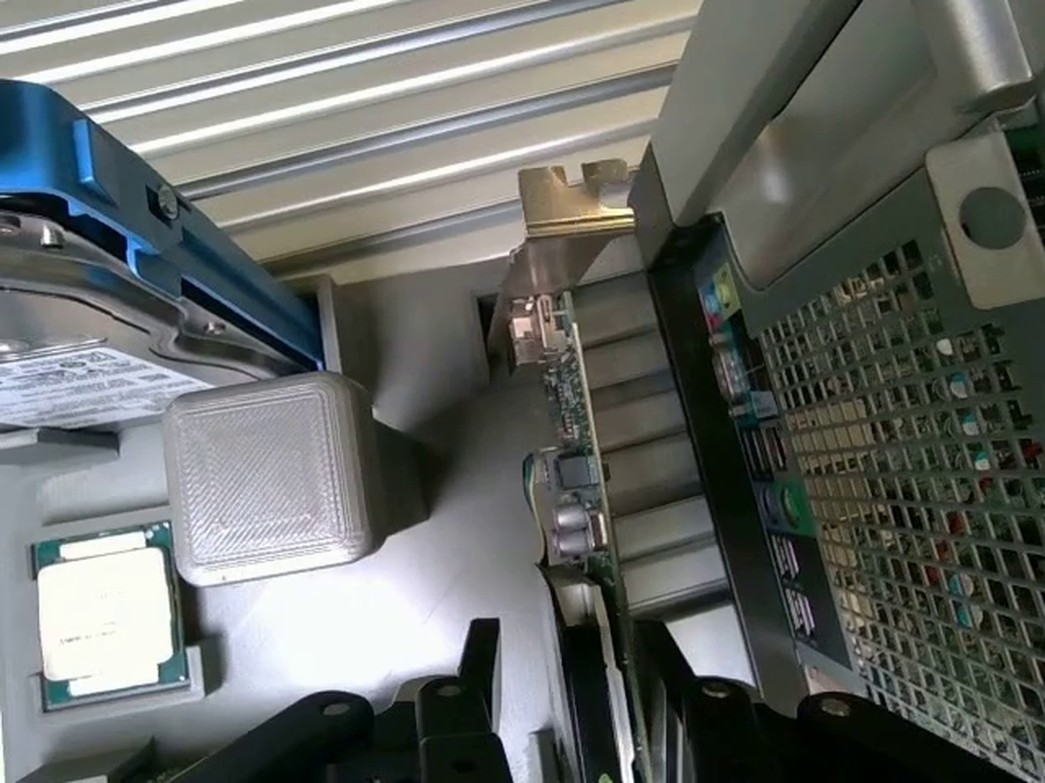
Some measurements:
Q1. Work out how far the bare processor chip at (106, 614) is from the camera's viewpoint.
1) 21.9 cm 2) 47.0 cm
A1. 1

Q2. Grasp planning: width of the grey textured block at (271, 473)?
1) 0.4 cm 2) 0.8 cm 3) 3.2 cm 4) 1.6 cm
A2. 3

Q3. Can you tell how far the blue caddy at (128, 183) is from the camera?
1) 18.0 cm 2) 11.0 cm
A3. 2

